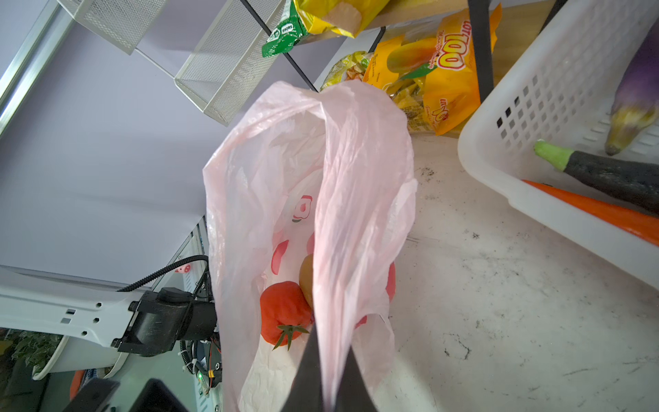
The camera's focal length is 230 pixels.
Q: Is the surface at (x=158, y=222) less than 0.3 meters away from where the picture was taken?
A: no
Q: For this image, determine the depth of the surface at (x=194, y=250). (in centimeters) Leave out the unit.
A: 63.4
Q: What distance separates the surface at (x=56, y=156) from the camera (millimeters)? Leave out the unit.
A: 460
